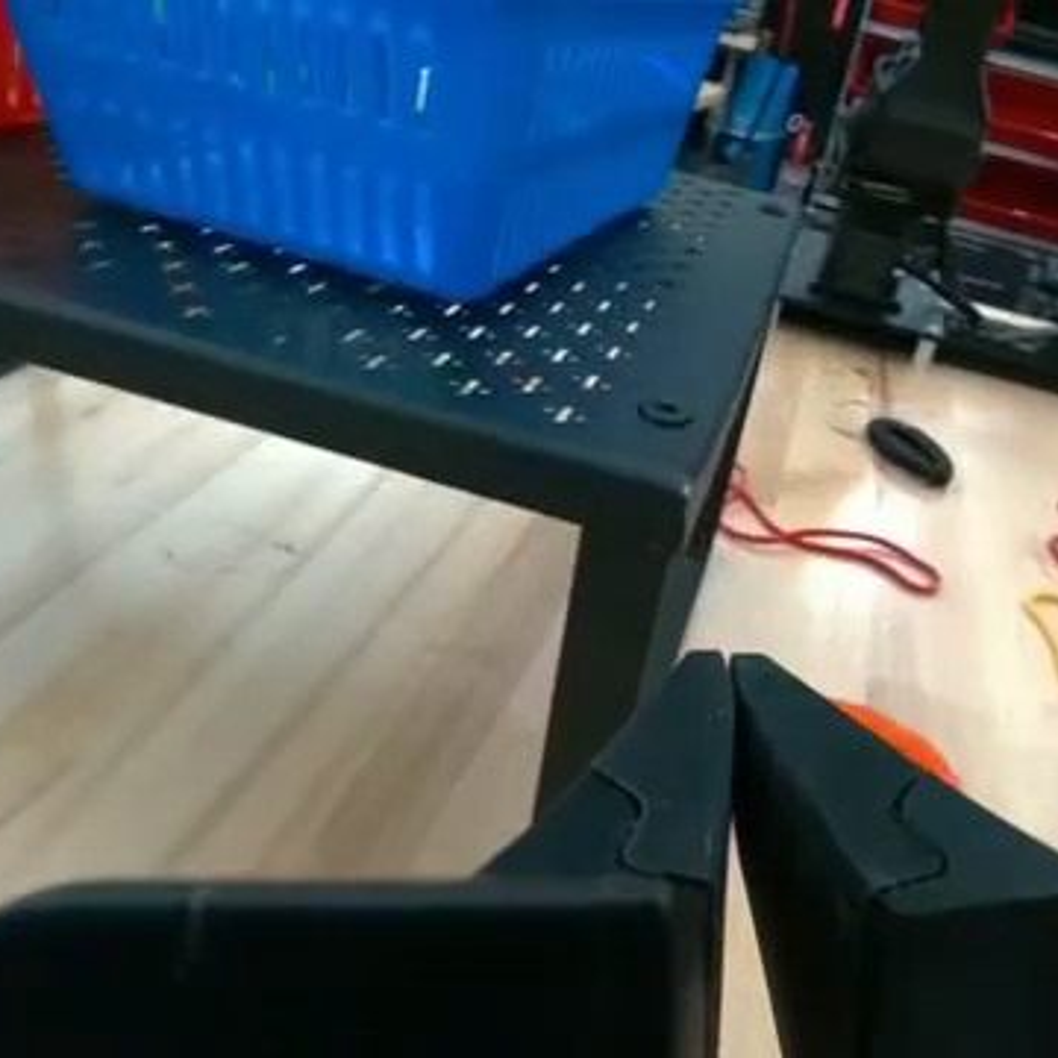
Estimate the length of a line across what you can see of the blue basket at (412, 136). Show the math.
Physical span ≈ 14.1 cm
Edge pixels: (63, 149), (674, 149)
Span in the image = 674 - 63 = 611 px
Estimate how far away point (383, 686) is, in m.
0.285
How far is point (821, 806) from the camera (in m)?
0.069
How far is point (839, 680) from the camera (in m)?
0.332
